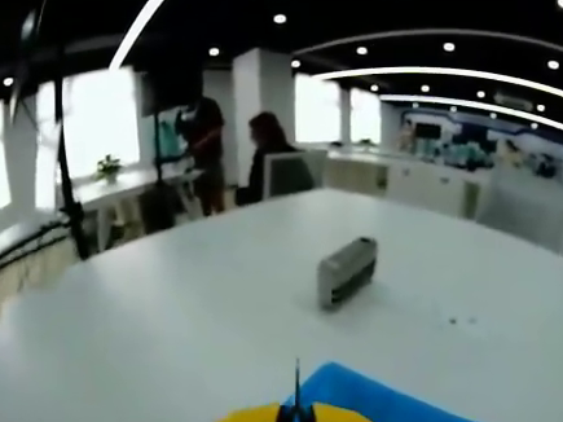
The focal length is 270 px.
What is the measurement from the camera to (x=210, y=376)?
23.4cm

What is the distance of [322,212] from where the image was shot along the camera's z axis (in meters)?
0.78

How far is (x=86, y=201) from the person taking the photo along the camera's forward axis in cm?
163.7

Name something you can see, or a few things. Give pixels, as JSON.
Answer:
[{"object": "tweezers", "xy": [295, 392]}]

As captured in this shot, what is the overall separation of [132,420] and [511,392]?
0.39 meters

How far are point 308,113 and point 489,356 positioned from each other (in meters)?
5.48

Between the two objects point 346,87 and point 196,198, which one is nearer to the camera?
point 196,198

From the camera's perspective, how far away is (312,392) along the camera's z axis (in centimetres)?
16.9

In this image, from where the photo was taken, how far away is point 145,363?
0.25m

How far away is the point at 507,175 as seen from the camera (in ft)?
3.39

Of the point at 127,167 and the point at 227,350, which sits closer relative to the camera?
the point at 227,350

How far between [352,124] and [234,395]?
6245 mm

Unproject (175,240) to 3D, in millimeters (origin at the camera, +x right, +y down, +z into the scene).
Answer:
(-255, 62, 624)

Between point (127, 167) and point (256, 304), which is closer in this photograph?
point (256, 304)

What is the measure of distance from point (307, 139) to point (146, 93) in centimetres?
408.8

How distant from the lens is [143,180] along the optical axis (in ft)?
6.95

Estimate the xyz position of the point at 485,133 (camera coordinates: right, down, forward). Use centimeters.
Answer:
(390.1, -177.1, 416.4)

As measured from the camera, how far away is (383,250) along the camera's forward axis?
20.45 inches
